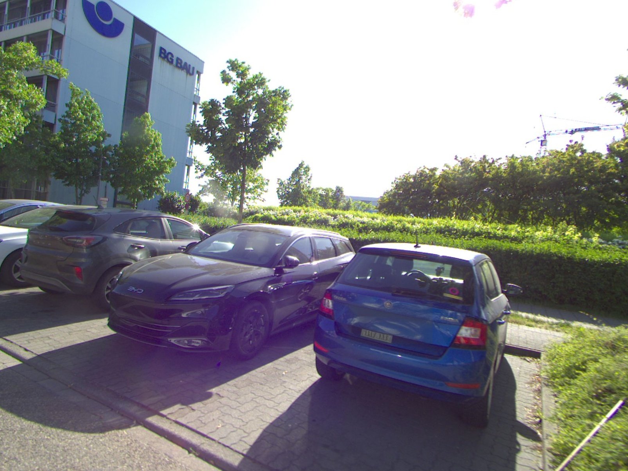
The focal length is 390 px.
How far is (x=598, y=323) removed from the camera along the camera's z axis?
882 centimetres

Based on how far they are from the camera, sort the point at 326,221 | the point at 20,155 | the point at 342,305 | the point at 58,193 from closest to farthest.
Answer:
the point at 342,305 → the point at 326,221 → the point at 20,155 → the point at 58,193

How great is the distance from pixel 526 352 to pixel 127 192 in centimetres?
3323

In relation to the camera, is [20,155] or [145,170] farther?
[145,170]

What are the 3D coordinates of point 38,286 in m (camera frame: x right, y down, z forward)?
(-4.06, 0.72, 5.56)

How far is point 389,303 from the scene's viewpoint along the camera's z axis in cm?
327

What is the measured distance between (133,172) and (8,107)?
20.5 metres

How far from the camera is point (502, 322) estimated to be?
3560 mm

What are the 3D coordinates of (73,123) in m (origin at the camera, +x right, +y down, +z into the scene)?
(-17.68, -7.93, 28.16)

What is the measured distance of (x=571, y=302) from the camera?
10848 mm

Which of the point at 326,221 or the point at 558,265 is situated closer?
the point at 558,265

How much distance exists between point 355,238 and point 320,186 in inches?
2108

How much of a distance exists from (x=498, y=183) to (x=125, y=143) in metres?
28.0

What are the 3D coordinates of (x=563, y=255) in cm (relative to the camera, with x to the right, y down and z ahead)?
(683, 54, 1083)

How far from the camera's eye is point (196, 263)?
15.3ft

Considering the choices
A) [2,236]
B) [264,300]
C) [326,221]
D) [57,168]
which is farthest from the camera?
[57,168]

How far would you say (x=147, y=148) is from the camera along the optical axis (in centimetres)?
3200

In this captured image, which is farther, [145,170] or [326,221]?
[145,170]

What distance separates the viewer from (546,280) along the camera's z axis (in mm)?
11028

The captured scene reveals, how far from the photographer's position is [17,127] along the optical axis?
1254 centimetres

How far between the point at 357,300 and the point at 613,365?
7.85 feet

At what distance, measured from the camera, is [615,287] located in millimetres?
10192

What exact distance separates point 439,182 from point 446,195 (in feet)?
4.89
